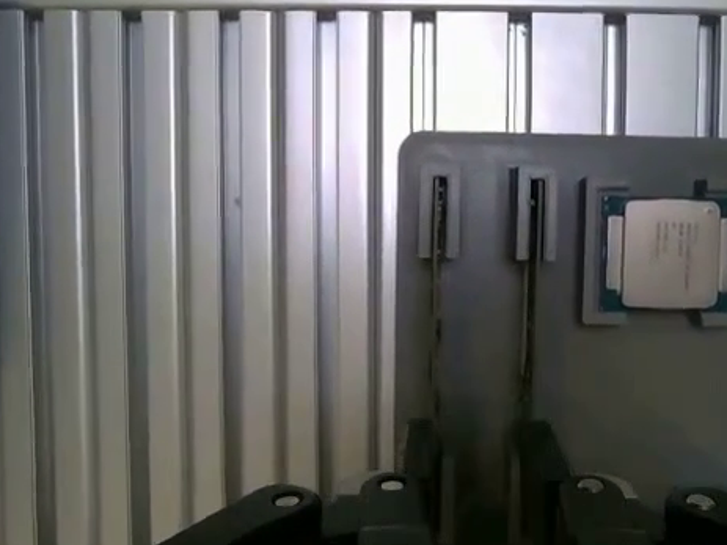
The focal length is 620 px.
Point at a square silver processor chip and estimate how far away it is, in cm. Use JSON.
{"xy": [671, 245], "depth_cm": 23.7}
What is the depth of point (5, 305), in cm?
25.9
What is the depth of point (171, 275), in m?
0.26
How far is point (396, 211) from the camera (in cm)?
25.4
